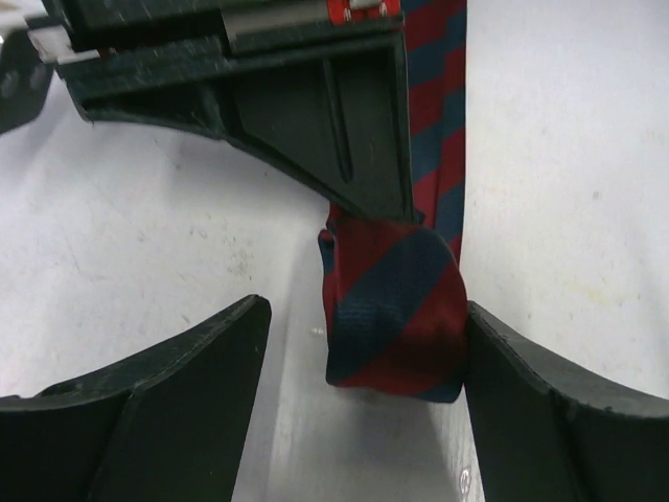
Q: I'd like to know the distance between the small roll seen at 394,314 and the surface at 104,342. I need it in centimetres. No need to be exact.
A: About 12 cm
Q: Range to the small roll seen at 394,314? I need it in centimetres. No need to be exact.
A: About 13 cm
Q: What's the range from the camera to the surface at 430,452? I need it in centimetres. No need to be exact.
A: About 16 cm
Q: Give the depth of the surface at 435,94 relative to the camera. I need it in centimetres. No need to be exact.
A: About 21 cm
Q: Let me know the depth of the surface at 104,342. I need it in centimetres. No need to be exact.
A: About 18 cm
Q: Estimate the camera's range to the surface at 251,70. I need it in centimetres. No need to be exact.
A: About 15 cm
